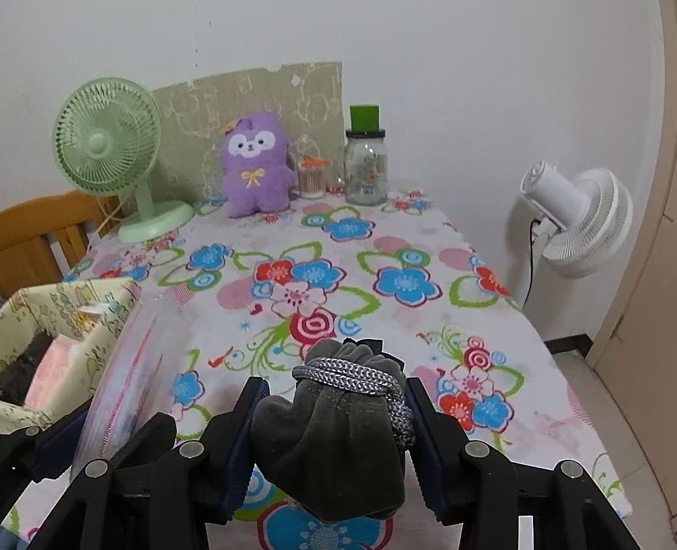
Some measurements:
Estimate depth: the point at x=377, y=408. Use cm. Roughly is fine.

The point at x=377, y=408 appears at a camera distance of 9 centimeters.

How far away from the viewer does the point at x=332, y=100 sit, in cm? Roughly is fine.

The z-distance from the camera to the point at x=332, y=100 is 63 centimeters.

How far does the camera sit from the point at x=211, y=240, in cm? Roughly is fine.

From the viewpoint of this photo, the point at x=211, y=240 is 52 centimeters away.

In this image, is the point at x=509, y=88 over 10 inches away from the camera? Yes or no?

Yes.

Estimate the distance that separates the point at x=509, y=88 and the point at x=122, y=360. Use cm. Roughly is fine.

The direct distance between the point at x=509, y=88 and the point at x=122, y=360 works out to 86 centimeters.

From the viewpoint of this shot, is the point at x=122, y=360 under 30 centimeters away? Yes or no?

Yes.

